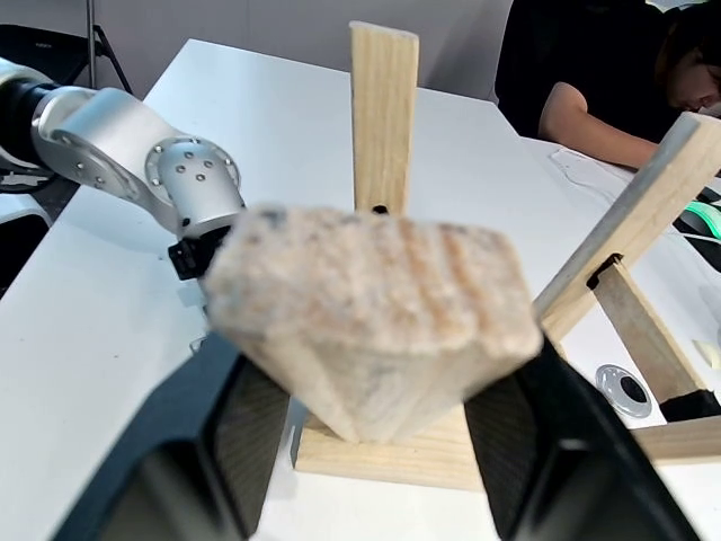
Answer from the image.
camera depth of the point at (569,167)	65 cm
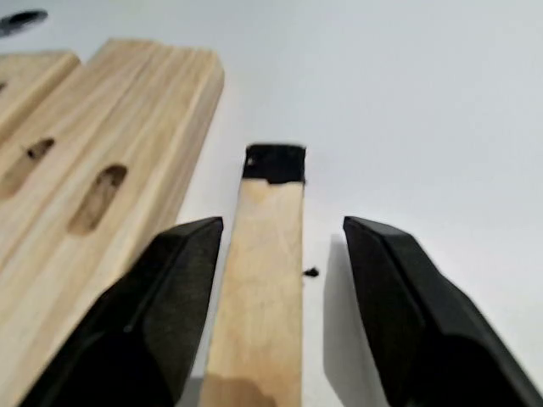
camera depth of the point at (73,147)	11 cm
